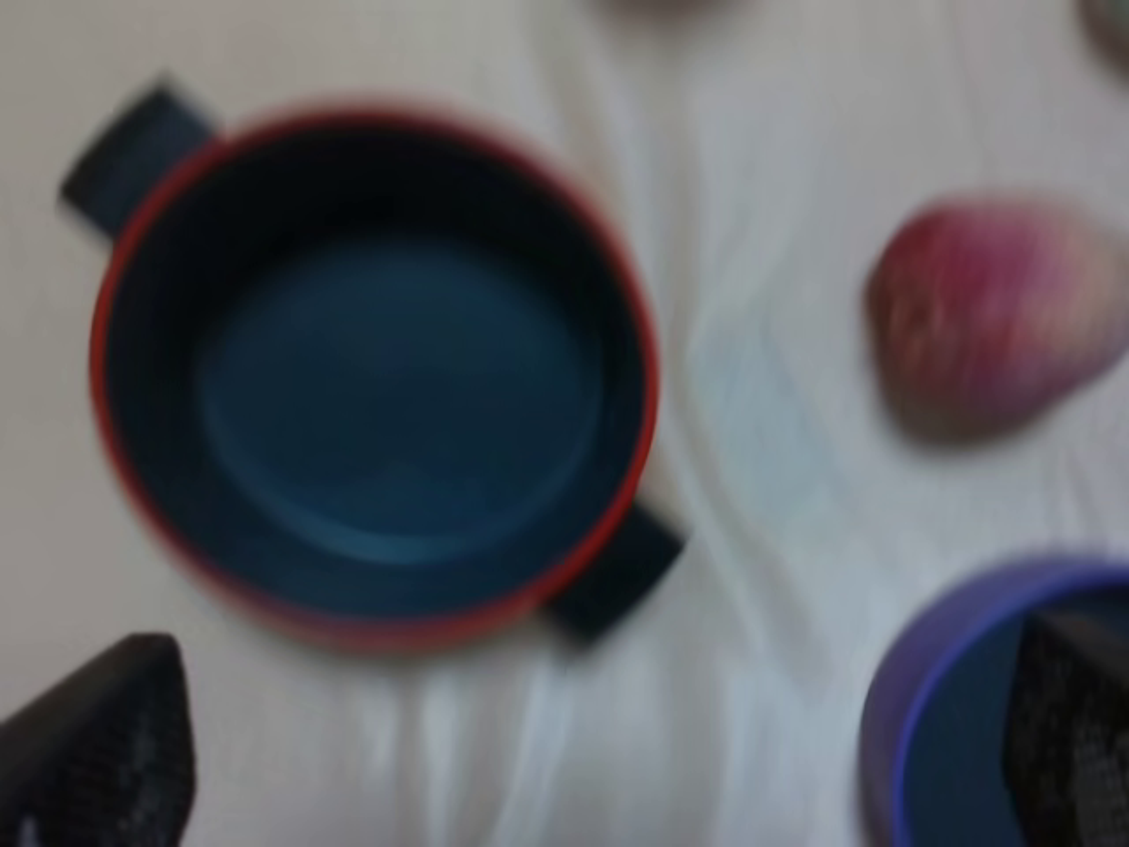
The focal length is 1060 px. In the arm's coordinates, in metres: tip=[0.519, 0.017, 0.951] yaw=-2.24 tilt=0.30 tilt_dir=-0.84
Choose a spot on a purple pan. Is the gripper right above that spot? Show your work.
Purple pan: at (935, 710)
Spot straight below the gripper: (537, 457)
Gap right in the picture ≈ 0.133 m
Gap up in the picture ≈ -0.087 m
Picture right, in the arm's axes = (cos(yaw), sin(yaw)) = (cos(-2.24), sin(-2.24)) = (-0.620, -0.784)
Picture up, in the arm's axes = (-sin(yaw), cos(yaw)) = (0.784, -0.620)
Move = gap right * picture right + gap up * picture up = 0.133 * (-0.620, -0.784) + (-0.087) * (0.784, -0.620) = (-0.151, -0.050) m
Target = tip + move = (0.519, 0.017) + (-0.151, -0.050) = (0.368, -0.033) m
Length of the move = sqrt((-0.151)^2 + (-0.050)^2) = 0.159 m
Lined up (within 0.02 m)? 0.159 >= 0.02, so no
